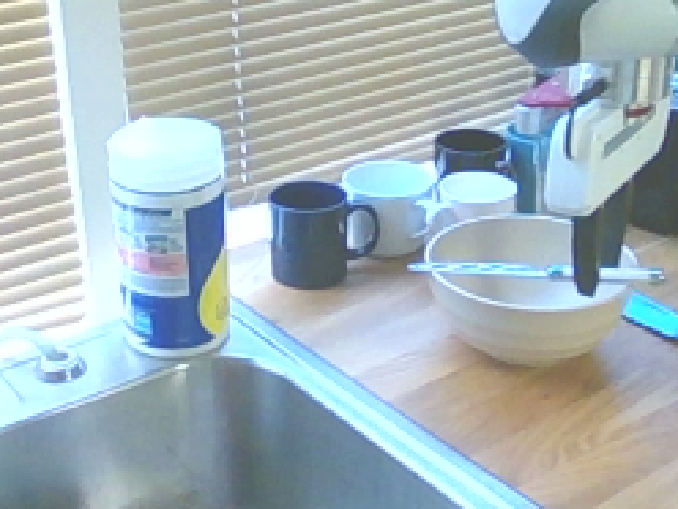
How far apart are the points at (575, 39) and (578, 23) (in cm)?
1.7
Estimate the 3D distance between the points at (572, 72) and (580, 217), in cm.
12.0
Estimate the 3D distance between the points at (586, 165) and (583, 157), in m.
0.007
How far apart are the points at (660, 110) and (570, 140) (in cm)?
17.8
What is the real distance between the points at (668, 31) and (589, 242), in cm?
21.8
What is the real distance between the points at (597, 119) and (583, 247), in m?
0.128
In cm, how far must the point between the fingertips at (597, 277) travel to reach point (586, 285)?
3.7
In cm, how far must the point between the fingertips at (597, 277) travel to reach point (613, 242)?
3.7
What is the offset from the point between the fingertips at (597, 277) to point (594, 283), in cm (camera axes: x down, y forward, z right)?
0.2, -3.7, -1.6
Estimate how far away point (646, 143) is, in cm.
92.9
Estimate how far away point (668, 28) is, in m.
0.736
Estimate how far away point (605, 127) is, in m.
0.833
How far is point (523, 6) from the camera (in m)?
0.738
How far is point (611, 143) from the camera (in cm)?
86.1
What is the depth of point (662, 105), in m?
0.943
